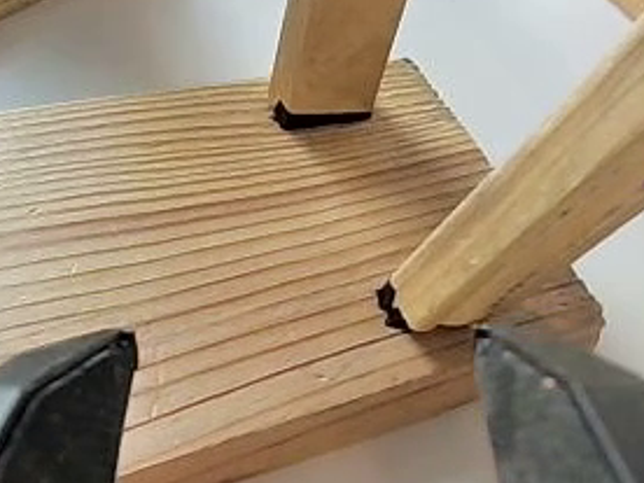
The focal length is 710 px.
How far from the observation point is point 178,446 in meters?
0.157

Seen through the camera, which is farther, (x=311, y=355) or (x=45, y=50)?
(x=45, y=50)

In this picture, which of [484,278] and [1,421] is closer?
[1,421]

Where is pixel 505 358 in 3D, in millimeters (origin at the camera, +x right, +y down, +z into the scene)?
(24, 15, 91)

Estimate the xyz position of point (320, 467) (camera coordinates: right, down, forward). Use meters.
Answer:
(0.000, 0.061, 0.187)

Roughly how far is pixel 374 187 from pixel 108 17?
0.488ft

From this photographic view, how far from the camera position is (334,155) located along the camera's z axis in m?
0.227

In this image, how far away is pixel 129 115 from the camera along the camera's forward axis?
22.4cm

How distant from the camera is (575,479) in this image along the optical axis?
68 millimetres

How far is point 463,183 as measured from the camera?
229 mm

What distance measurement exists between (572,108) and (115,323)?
4.53 inches

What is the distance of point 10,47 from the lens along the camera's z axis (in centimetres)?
27.8

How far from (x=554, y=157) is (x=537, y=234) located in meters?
0.018

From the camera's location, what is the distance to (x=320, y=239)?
203 millimetres

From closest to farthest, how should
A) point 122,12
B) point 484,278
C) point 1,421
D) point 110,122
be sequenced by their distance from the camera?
point 1,421 < point 484,278 < point 110,122 < point 122,12

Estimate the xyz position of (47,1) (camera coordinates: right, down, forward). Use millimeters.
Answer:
(-111, -97, 300)

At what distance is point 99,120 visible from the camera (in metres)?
0.221

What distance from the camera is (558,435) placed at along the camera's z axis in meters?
0.073

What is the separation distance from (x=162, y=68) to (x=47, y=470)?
230mm

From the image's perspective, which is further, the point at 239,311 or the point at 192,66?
the point at 192,66

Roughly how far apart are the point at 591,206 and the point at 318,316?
0.076 metres

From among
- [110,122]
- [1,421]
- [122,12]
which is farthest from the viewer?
[122,12]

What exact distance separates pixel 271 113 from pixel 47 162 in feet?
0.232
